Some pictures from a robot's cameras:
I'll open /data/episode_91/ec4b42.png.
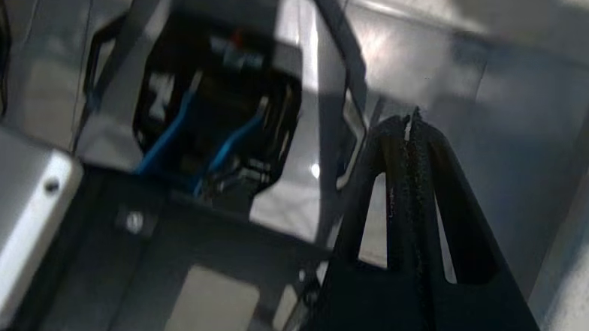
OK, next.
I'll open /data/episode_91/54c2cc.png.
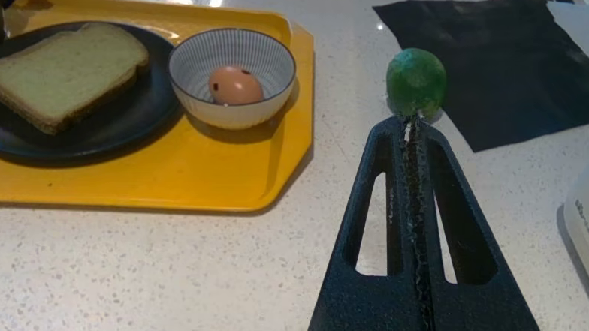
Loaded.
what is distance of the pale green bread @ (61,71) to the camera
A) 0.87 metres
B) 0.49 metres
B

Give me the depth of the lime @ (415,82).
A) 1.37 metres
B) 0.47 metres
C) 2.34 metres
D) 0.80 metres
B

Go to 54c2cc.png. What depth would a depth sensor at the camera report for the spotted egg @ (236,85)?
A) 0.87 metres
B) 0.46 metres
B

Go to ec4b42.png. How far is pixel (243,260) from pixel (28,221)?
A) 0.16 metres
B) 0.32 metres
A

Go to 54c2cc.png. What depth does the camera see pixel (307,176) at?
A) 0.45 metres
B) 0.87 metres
A

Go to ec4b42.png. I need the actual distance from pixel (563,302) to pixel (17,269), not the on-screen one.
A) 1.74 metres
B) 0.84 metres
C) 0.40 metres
C

